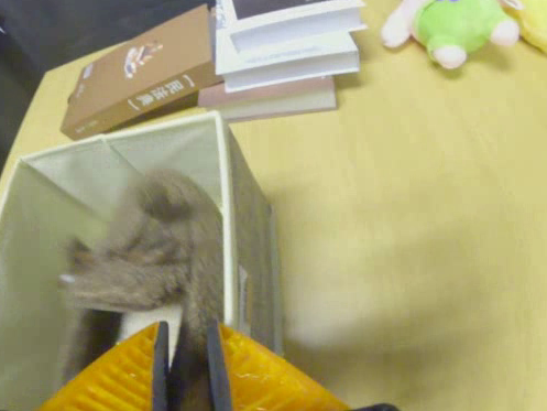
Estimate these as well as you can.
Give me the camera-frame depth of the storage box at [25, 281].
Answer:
25.2 cm or so.
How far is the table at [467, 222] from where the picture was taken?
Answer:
34.5 cm or so.
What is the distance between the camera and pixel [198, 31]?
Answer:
I'd estimate 45.5 cm.
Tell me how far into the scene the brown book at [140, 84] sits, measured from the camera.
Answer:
Close to 44.9 cm.
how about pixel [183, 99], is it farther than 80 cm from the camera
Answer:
No.
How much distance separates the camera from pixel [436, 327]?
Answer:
Somewhere near 30.3 cm.
